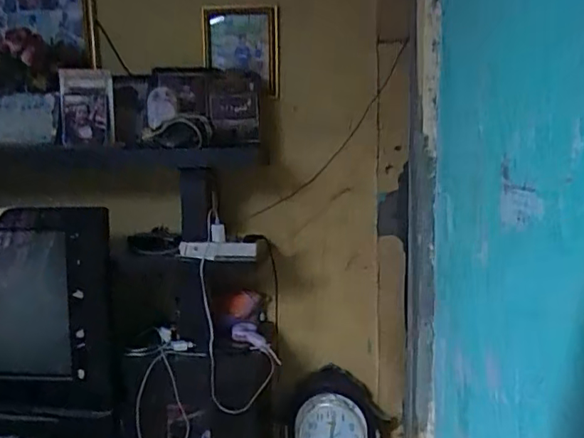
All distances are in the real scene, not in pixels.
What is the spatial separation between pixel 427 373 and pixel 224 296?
3.506 feet

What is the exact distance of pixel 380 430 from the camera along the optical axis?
5.944 feet

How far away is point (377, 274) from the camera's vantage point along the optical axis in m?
1.75

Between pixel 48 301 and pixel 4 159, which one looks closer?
pixel 4 159

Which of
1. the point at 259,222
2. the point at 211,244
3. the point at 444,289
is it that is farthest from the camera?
the point at 259,222

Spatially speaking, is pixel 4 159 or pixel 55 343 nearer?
pixel 4 159

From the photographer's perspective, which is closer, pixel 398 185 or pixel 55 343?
pixel 398 185

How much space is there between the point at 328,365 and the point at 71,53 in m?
1.24

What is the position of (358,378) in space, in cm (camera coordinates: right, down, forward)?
(22.0, 52.5, 183.0)

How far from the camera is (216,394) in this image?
153.0cm

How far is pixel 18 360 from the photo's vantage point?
87.52 inches

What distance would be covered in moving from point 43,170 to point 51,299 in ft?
2.54

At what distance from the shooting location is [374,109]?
157.3cm

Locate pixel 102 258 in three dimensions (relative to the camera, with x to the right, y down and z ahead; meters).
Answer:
(-0.490, 0.102, 1.434)

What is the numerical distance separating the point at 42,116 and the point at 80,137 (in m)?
0.11

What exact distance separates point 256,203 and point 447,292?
2.934ft

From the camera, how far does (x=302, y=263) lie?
70.43 inches

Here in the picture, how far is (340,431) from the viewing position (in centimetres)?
183.3

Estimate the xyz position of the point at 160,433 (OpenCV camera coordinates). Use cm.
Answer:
(-35.9, 58.6, 151.7)

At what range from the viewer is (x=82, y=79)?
55.42 inches

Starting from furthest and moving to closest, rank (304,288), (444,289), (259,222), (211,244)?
(304,288) → (259,222) → (211,244) → (444,289)

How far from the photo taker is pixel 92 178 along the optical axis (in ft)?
5.08

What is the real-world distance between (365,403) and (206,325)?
0.63 metres
